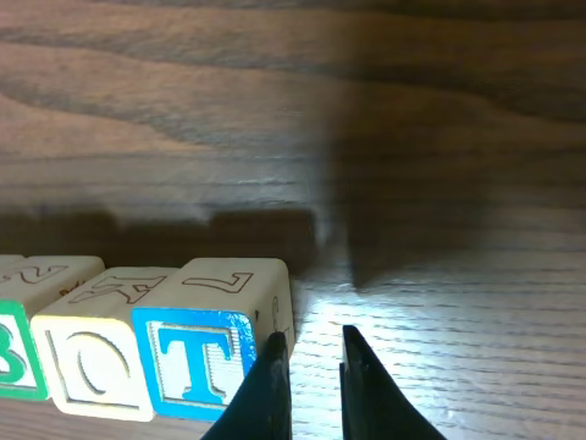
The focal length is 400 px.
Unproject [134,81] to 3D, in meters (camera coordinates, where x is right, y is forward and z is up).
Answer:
(-0.043, 0.108, 0.038)

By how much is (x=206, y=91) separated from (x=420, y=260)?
0.071 metres

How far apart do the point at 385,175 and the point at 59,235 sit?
10.4 cm

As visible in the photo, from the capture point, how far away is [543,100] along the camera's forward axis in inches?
3.38

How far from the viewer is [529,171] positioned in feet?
0.297

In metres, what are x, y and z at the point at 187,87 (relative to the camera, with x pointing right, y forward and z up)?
(-0.028, 0.105, 0.035)

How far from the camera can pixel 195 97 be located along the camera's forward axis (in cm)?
10.5

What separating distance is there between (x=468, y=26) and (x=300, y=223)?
0.200 ft

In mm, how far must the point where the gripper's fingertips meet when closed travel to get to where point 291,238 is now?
33

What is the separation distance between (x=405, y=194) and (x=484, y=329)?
0.042m

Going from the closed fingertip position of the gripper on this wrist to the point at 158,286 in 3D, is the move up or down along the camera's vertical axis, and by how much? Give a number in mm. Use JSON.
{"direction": "up", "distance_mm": 17}

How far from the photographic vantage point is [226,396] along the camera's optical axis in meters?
0.095

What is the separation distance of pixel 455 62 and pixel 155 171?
0.083 meters

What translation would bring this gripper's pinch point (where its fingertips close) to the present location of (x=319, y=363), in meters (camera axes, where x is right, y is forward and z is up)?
(0.006, 0.024, -0.009)

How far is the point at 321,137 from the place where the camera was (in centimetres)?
10.0

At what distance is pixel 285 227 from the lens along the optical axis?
0.358 ft

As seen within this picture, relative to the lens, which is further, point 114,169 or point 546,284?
point 114,169

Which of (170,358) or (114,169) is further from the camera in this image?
(114,169)

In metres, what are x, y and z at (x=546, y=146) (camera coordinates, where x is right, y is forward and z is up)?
(0.058, 0.088, 0.017)

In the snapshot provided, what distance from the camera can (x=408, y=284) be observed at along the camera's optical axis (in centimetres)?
10.5

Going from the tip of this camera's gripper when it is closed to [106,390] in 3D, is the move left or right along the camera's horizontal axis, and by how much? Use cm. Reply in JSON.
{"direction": "left", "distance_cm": 5.0}

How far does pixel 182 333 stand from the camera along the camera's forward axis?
0.092m

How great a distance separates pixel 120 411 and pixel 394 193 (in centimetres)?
9.0

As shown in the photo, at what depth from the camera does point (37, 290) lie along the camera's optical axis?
106 mm
